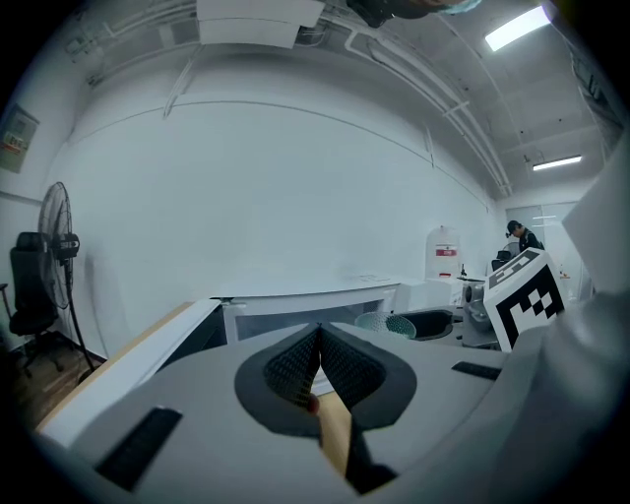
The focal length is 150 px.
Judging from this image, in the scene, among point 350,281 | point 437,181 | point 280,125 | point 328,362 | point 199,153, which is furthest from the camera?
point 437,181

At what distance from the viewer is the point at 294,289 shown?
217mm

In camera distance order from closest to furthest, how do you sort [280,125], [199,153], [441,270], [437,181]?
[199,153], [280,125], [441,270], [437,181]

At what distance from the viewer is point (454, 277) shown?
104.7cm

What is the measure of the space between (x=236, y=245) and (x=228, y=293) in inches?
26.72

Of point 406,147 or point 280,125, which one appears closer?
point 280,125

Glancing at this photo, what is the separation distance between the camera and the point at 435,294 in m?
1.094

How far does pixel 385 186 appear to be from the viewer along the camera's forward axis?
3.557ft

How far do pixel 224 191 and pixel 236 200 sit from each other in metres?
0.091

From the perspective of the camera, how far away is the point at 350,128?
1.001 meters

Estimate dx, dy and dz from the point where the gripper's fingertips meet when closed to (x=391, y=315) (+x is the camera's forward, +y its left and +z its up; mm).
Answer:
(77, -98, -38)

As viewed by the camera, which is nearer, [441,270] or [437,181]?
[441,270]

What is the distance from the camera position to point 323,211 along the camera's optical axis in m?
0.921

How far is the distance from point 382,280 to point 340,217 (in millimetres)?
699

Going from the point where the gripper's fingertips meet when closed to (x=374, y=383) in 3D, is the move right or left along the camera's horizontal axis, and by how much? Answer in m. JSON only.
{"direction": "right", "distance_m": 0.020}

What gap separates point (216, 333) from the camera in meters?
0.137

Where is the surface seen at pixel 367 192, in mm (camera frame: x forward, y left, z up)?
(1028, -381, 436)

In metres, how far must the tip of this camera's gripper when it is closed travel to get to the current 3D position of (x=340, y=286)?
0.143

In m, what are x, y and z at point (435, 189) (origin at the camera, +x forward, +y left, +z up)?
(1.326, -1.331, 0.689)

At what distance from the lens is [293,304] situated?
212mm

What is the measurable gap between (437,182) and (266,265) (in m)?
1.975

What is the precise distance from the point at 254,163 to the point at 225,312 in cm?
90.3

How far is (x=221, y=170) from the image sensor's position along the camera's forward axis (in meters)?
0.731

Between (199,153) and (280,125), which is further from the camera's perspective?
(280,125)

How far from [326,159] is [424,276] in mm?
1349

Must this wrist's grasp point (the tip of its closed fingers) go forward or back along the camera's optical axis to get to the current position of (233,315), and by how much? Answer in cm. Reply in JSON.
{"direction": "forward", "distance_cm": 7.1}

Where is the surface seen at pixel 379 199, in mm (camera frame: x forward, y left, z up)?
(1060, -487, 399)
